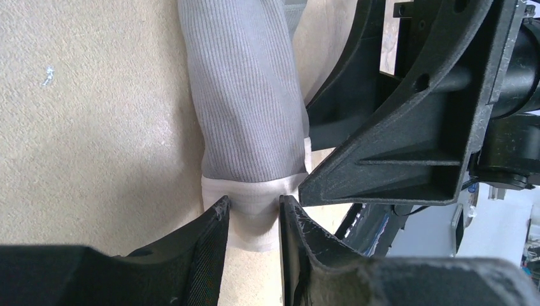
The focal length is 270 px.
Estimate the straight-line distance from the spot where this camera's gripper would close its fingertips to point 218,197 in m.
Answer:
0.023

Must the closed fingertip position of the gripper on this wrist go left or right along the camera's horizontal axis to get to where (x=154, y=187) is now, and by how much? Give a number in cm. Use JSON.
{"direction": "left", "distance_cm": 5.4}

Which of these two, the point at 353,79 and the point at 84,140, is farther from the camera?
the point at 353,79

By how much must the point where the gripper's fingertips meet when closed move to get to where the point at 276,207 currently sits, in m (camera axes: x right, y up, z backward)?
(0.009, -0.003, -0.002)

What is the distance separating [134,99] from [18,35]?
43mm

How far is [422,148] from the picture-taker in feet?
0.458

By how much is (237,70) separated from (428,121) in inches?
3.81

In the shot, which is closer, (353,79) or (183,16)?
(183,16)

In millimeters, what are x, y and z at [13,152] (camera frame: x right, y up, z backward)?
(-97, 1, -101)

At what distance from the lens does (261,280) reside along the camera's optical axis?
0.213 meters

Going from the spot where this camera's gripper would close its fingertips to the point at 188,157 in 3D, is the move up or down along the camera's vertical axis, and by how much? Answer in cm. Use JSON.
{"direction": "up", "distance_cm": 2.4}

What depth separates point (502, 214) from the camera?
2.497 m

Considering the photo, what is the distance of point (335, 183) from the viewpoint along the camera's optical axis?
0.465ft

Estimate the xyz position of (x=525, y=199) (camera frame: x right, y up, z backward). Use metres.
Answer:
(2.335, -0.410, -2.519)

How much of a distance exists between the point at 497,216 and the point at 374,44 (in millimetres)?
3124

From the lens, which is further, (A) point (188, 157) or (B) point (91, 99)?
(A) point (188, 157)

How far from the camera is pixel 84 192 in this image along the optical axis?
11.9 cm

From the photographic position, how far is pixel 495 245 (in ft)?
7.870

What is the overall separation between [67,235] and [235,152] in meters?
0.082

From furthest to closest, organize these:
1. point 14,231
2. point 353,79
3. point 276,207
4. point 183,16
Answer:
point 353,79
point 276,207
point 183,16
point 14,231

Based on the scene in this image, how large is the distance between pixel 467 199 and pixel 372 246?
601 mm

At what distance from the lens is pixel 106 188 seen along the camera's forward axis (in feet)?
0.410

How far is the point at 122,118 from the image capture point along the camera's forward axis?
12.6cm

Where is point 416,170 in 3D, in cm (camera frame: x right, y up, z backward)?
(7.6, -0.8, -14.6)

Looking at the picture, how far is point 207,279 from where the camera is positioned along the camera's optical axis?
0.275ft

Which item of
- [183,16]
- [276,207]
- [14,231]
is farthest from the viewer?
[276,207]

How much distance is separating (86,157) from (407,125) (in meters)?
0.148
